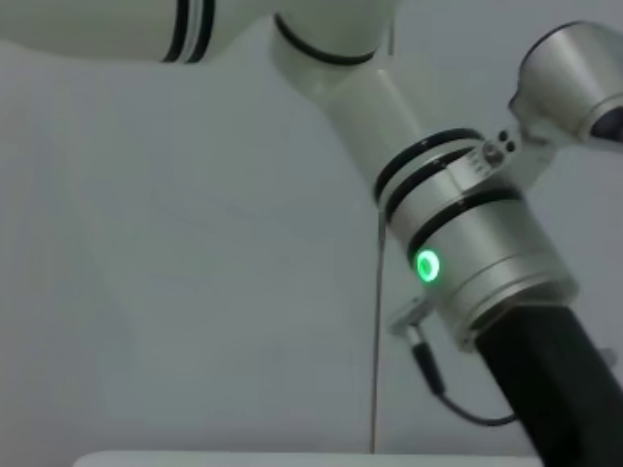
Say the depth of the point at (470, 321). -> 476 mm
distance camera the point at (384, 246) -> 803 mm
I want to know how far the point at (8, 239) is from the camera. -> 763 mm
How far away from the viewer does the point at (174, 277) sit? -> 787 mm
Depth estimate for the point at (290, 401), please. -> 824 mm
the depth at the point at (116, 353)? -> 794 mm
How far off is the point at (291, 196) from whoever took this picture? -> 784 mm
